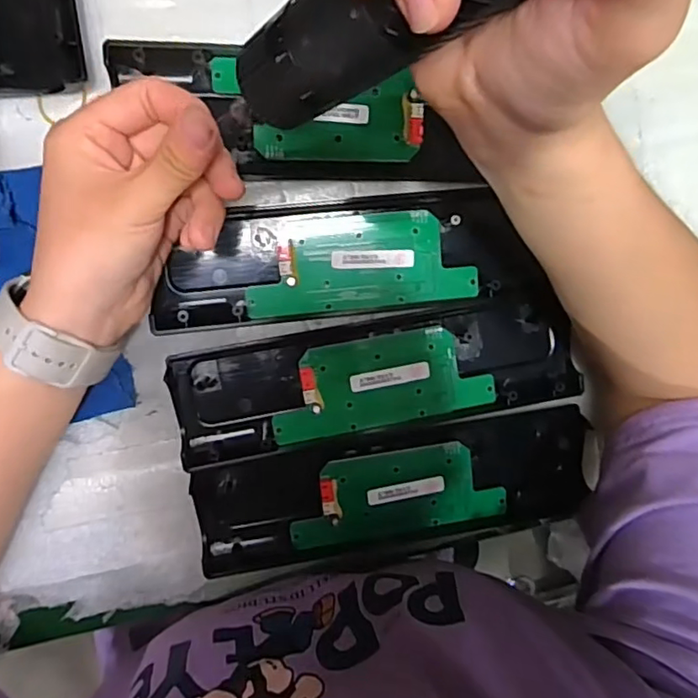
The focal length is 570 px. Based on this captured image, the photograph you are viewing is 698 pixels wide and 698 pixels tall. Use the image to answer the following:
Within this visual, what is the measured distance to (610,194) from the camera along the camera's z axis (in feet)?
0.671

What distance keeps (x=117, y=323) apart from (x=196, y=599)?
0.197 metres

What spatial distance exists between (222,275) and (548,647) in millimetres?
256

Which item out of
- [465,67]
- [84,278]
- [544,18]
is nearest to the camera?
[544,18]

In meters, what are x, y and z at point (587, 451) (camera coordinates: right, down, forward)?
(0.154, 0.066, 0.366)

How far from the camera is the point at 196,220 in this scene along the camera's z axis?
0.824 ft

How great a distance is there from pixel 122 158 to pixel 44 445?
14.9 centimetres

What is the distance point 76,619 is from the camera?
13.87 inches

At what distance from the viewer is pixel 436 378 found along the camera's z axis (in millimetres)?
349

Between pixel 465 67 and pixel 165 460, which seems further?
pixel 165 460

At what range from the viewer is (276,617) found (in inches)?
12.44

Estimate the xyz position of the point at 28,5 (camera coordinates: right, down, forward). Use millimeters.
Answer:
(-175, -188, 310)

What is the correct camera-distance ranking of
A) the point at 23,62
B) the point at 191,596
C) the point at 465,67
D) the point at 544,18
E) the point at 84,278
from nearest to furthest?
the point at 544,18 < the point at 465,67 < the point at 84,278 < the point at 23,62 < the point at 191,596

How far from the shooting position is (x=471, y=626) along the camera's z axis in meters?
0.274

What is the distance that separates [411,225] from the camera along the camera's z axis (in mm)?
336

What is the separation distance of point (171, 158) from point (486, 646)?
25.9 centimetres

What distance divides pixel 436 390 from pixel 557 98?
22.1 cm

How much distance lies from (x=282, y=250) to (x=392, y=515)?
0.581 ft

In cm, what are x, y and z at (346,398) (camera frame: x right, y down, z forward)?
(-0.2, 3.0, 34.4)

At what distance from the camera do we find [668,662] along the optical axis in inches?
8.86

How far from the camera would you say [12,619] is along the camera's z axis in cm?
34.6

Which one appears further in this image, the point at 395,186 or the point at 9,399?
the point at 395,186

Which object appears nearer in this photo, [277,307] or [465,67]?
[465,67]
